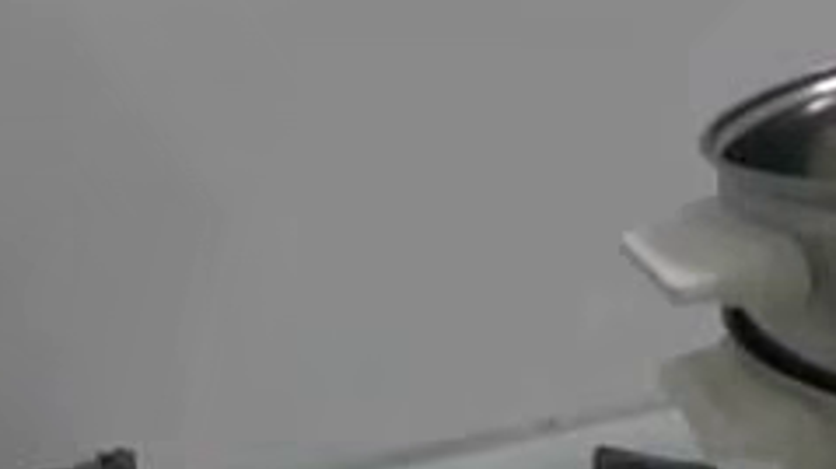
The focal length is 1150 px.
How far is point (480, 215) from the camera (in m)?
0.723
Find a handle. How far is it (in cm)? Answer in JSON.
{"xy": [711, 257], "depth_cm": 39.2}
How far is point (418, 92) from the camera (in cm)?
70.3
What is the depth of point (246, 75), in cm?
69.5
